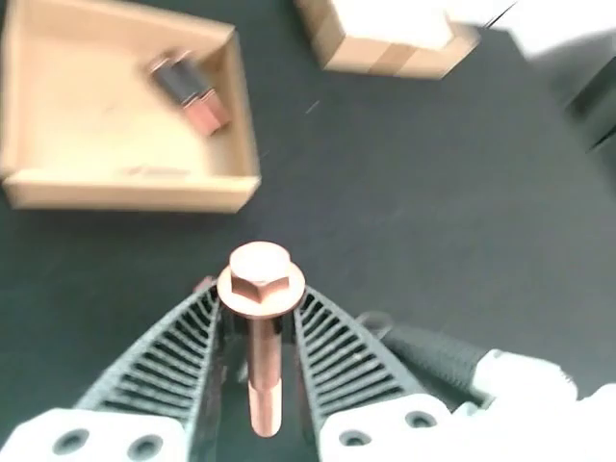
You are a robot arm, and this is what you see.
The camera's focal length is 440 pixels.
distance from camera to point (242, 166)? 0.357 metres
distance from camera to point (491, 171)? 0.502 metres
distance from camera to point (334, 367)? 0.094 metres
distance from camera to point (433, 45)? 0.509 metres
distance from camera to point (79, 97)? 0.338 metres
